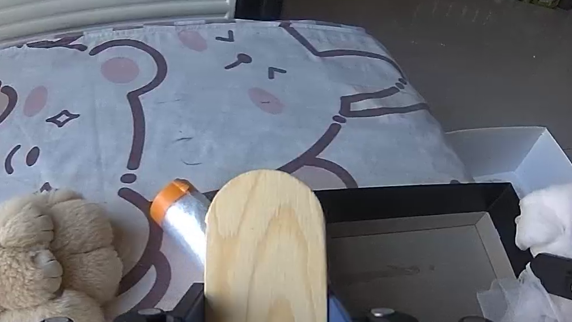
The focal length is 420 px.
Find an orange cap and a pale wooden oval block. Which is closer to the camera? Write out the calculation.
Orange cap: at (177, 187), depth ≈ 32.4 cm
Pale wooden oval block: at (266, 258), depth ≈ 14.1 cm
Comparison: 14.1 < 32.4
Closer: pale wooden oval block
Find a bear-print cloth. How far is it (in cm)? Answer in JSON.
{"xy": [108, 115], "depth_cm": 42.0}
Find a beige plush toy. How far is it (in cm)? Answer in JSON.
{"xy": [42, 256], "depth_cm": 25.4}
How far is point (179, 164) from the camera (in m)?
0.390
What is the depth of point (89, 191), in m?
0.360
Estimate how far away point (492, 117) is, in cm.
79.2
